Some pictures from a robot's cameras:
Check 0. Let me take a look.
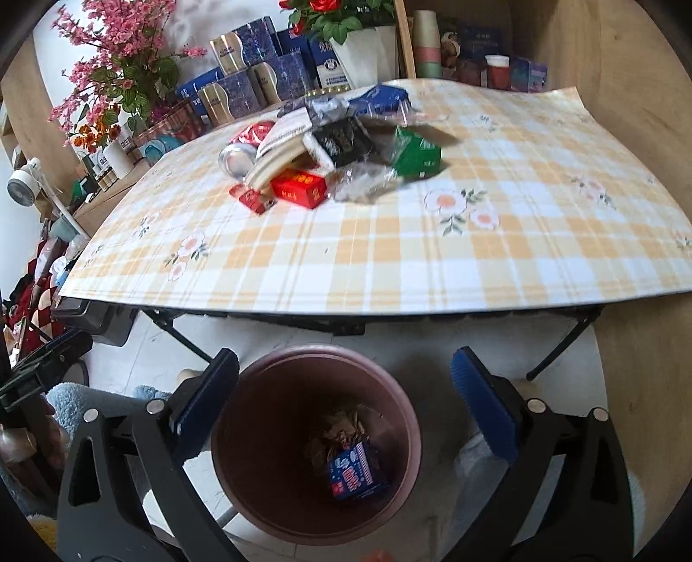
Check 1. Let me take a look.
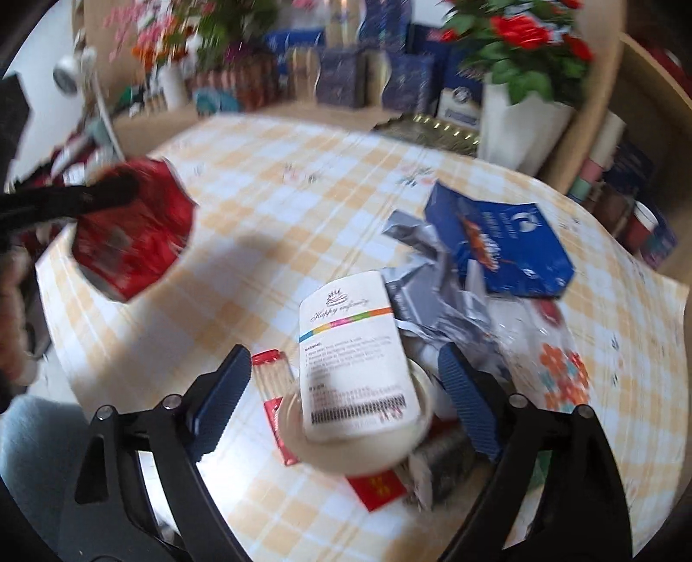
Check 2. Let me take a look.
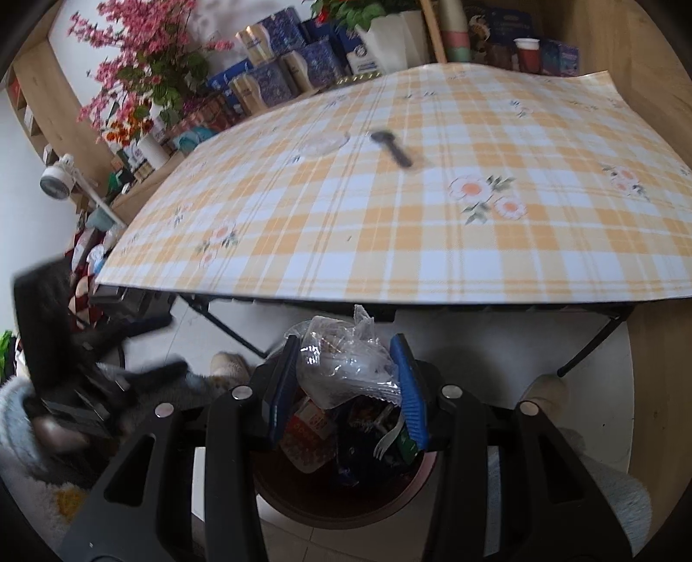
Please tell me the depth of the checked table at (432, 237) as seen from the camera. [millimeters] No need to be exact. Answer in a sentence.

The checked table at (432, 237) sits 185 mm from the camera.

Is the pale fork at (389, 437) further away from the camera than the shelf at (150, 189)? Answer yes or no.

No.

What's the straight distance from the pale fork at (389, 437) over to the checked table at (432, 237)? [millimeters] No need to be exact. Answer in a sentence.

The checked table at (432, 237) lies at a distance from the pale fork at (389, 437) of about 317 mm.

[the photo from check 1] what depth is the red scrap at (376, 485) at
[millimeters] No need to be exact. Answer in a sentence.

Looking through the camera, the red scrap at (376, 485) is about 119 mm away.

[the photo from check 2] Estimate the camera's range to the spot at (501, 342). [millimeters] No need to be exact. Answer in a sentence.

The estimated depth of the spot at (501, 342) from the camera is 566 mm.

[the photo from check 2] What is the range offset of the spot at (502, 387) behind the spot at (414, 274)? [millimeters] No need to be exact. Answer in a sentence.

The front-to-back separation from the spot at (414, 274) back to the spot at (502, 387) is 331 mm.

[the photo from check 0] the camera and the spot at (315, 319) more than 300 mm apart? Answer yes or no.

No.

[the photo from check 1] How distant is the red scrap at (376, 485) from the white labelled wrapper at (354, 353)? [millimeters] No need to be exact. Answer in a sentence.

The white labelled wrapper at (354, 353) and the red scrap at (376, 485) are 83 mm apart.

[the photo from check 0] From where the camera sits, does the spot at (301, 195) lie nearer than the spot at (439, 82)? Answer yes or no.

Yes.

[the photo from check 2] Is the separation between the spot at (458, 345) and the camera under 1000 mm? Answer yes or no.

Yes.

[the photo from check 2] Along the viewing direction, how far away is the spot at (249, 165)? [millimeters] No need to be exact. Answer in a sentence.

Seen from the camera, the spot at (249, 165) lies at a depth of 388 mm.

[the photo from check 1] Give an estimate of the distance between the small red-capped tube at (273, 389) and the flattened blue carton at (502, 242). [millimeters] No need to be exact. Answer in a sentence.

The direct distance between the small red-capped tube at (273, 389) and the flattened blue carton at (502, 242) works out to 256 mm.

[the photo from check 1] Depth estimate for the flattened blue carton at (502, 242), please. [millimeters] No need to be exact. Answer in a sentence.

The camera sees the flattened blue carton at (502, 242) at a depth of 244 mm.

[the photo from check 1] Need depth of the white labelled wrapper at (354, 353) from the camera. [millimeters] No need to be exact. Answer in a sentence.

The distance from the camera to the white labelled wrapper at (354, 353) is 142 mm.

